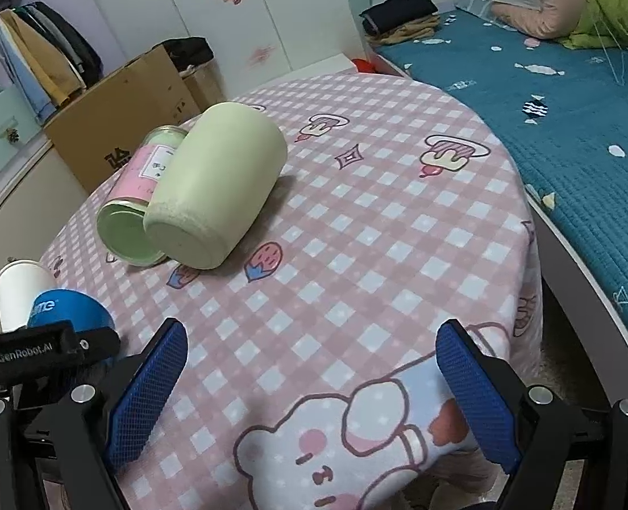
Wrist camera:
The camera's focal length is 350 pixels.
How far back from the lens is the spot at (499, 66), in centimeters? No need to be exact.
Approximately 86 cm

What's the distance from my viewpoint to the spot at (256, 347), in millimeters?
Approximately 182 mm

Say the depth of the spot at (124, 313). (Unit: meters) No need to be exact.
Approximately 0.24 m

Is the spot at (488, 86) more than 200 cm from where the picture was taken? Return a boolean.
False

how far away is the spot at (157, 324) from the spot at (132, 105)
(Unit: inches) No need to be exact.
Approximately 38 in

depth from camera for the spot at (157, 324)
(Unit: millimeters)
Approximately 222 mm

